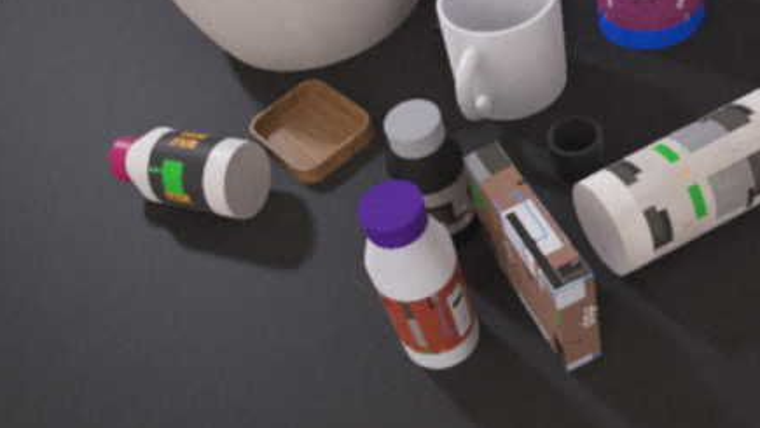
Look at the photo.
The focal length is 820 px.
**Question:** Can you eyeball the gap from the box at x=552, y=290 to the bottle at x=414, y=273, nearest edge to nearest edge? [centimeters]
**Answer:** 2.7

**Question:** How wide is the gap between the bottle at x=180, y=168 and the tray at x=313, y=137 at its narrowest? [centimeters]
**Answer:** 1.0

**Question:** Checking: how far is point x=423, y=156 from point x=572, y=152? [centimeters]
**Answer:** 9.8

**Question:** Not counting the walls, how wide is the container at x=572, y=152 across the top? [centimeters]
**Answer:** 2.7

